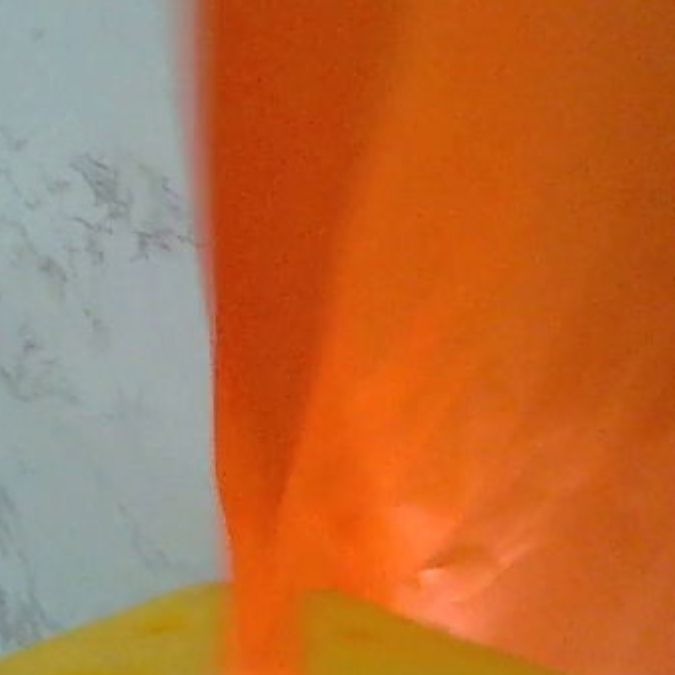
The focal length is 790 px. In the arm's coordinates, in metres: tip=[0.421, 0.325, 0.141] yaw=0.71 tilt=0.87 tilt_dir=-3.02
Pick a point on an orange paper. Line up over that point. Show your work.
Orange paper: pixel (552, 96)
Going straight down, the gripper lands at: (611, 492)
Gap right in the image ≈ -0.011 m
Gap up in the image ≈ 0.086 m
Image right, in the arm's axes = (cos(yaw), sin(yaw)) = (cos(0.71), sin(0.71)) = (0.758, 0.652)
Image up, in the arm's axes = (-sin(yaw), cos(yaw)) = (-0.652, 0.758)
Move = gap right · image right + gap up · image up = -0.011 · (0.758, 0.652) + 0.086 · (-0.652, 0.758) = (-0.064, 0.058) m
New position = tip + move = (0.421, 0.325) + (-0.064, 0.058) = (0.357, 0.383) m
Distance to move = √((-0.064)² + 0.058²) = 0.086 m
Lined up already (within 0.02 m)? 0.086 ≥ 0.02, so no
